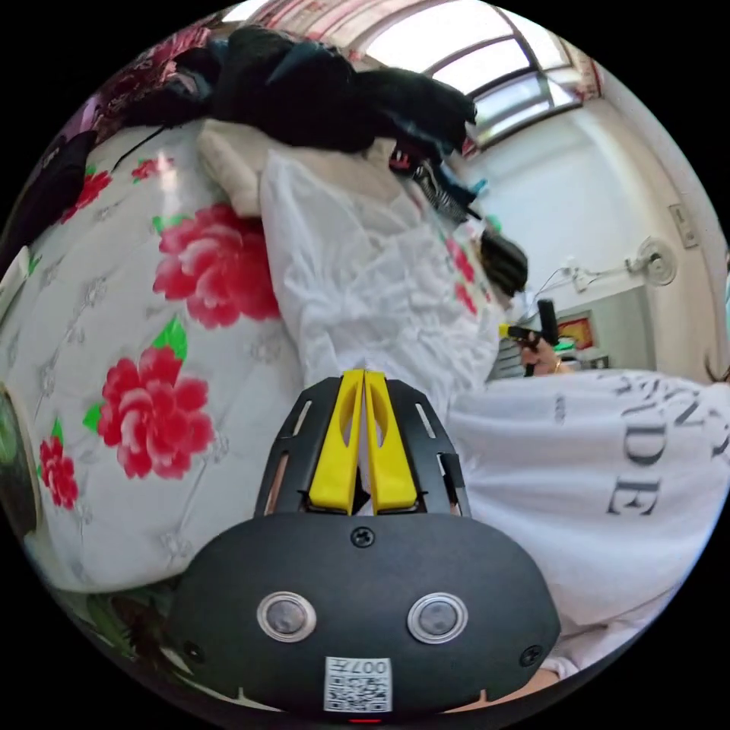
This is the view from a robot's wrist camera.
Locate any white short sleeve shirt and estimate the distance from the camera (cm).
x=366, y=280, 32.3 centimetres
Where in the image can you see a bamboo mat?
No bamboo mat visible.
